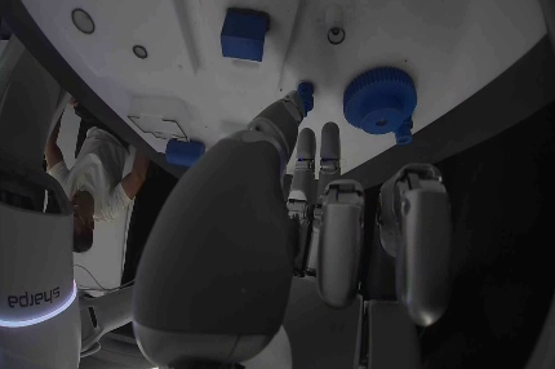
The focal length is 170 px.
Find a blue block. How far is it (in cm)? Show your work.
Pixel: (242, 36)
Endpoints: (240, 59), (248, 10)
Size in the image = sqrt((248 - 240)^2 + (59 - 10)^2) = 50 px
Real size ≈ 2.1 cm
Distance = focal length * real size / size in the image = 170 * 2.1 / 50 = 7.1 cm
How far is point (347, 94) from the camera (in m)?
0.116
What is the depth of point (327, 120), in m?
0.157
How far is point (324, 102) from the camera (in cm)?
13.7
